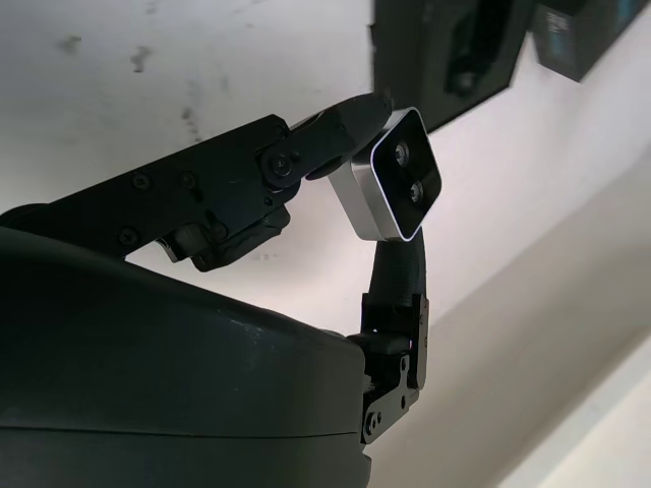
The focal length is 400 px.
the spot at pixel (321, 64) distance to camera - 20.8 cm.
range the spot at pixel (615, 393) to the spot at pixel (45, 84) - 88.1 cm.
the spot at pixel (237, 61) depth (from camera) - 18.0 cm.
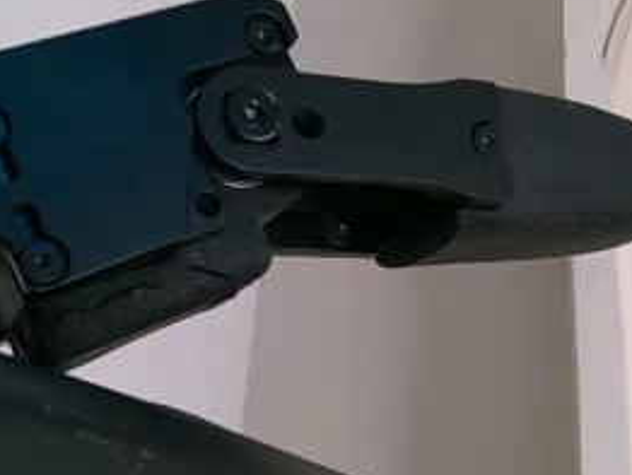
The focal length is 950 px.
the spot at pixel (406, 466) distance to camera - 93.6 cm.
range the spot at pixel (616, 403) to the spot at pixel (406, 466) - 26.1 cm.
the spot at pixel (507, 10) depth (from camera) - 115.7 cm.
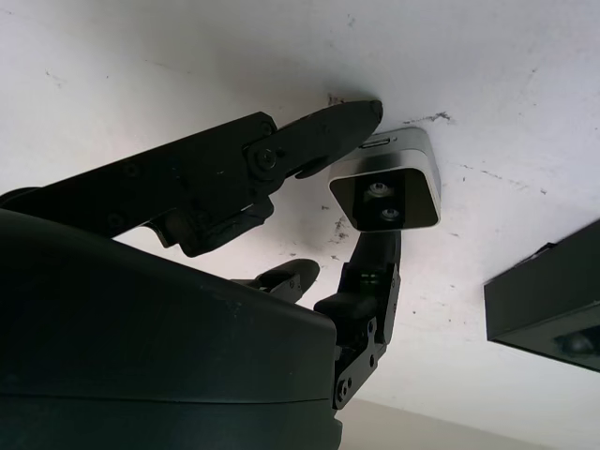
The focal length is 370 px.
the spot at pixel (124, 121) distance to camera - 18.4 cm.
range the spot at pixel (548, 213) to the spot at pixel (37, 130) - 27.3 cm.
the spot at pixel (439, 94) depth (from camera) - 13.7 cm.
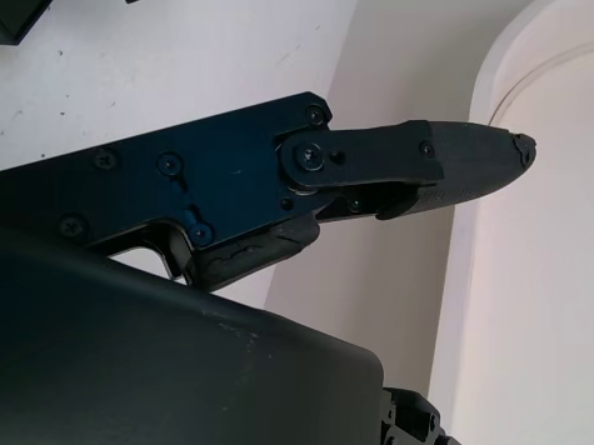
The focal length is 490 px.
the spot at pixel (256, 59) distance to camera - 57.2 cm.
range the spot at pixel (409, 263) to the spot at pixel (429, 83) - 46.4 cm.
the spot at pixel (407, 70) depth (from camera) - 119.2 cm.
